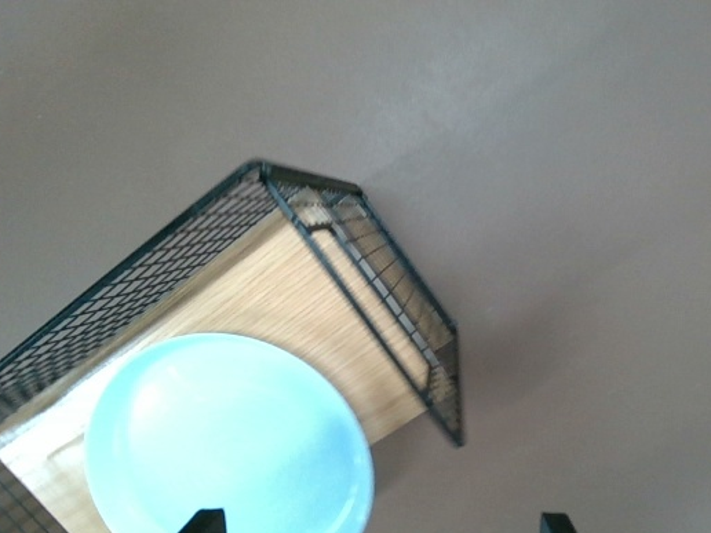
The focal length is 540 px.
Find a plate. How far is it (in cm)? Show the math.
Location: (210, 419)
Endpoints: (95, 406), (365, 521)
Apparent size = √((365 − 95)² + (521 − 406)²) = 293 px
Actual size ≈ 18.5 cm
Depth = focal length × actual size / apparent size = 540 × 18.5 / 293 = 34.1 cm
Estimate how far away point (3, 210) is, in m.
0.481
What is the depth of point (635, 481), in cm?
51.1
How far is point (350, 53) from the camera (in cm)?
43.6
